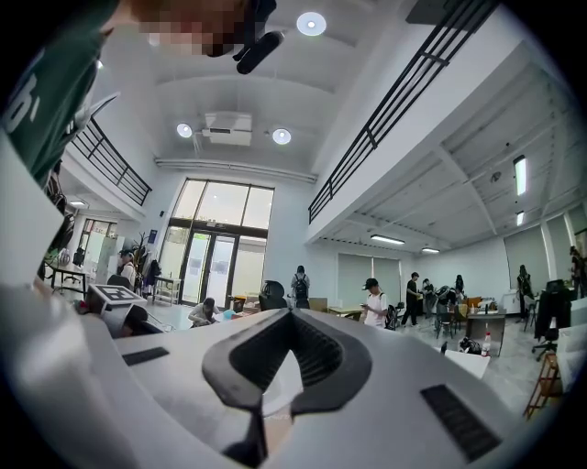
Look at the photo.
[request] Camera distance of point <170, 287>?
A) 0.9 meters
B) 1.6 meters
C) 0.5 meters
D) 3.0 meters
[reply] D
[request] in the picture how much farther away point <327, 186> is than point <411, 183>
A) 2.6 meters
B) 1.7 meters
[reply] B
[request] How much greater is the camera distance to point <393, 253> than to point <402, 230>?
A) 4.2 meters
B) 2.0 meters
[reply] B
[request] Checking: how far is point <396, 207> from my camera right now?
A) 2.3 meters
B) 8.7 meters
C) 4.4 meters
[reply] A
